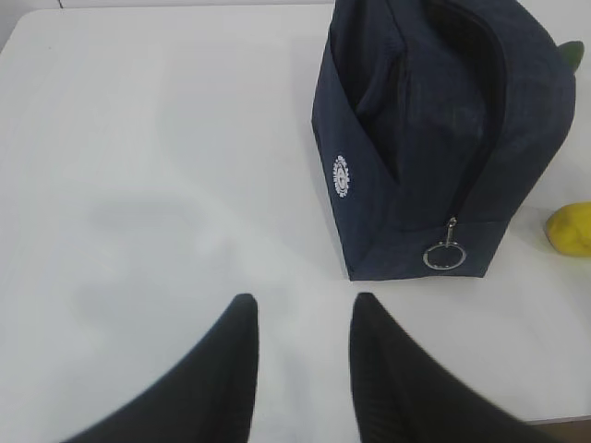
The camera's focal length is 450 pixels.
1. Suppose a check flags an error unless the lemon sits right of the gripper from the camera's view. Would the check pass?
yes
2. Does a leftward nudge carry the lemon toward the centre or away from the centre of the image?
toward the centre
